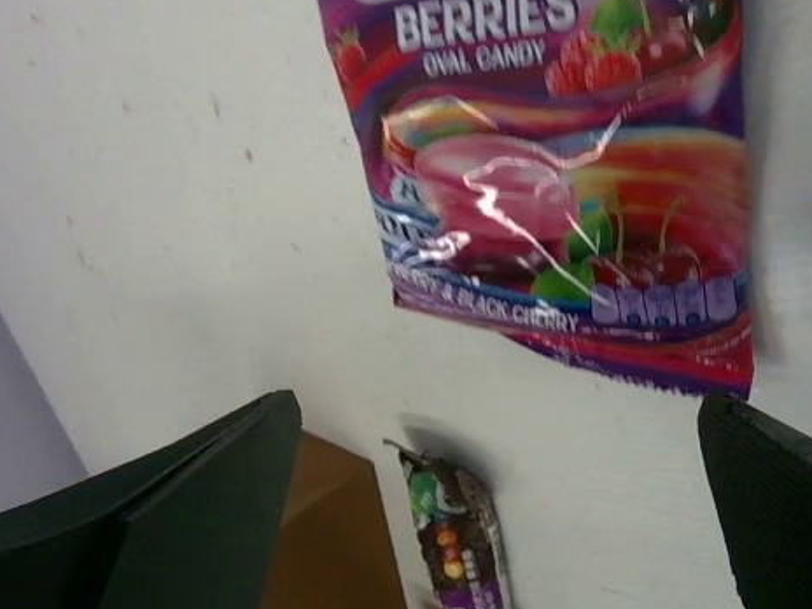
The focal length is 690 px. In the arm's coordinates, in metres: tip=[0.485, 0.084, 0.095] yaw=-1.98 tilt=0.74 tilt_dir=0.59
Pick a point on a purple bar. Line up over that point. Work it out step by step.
Purple bar: pixel (466, 553)
Spot straight below the gripper: (632, 287)
Gap right in the picture: about -0.069 m
Gap up in the picture: about -0.157 m
Picture right, in the arm's axes = (cos(yaw), sin(yaw)) = (cos(-1.98), sin(-1.98)) = (-0.398, -0.917)
Picture up, in the arm's axes = (-sin(yaw), cos(yaw)) = (0.917, -0.398)
Move = gap right * picture right + gap up * picture up = -0.069 * (-0.398, -0.917) + (-0.157) * (0.917, -0.398) = (-0.117, 0.126) m
Goal = tip + move = (0.485, 0.084) + (-0.117, 0.126) = (0.368, 0.210) m
Length of the move = sqrt((-0.117)^2 + 0.126^2) = 0.172 m
Already lined up (within 0.02 m)? 0.172 >= 0.02, so no
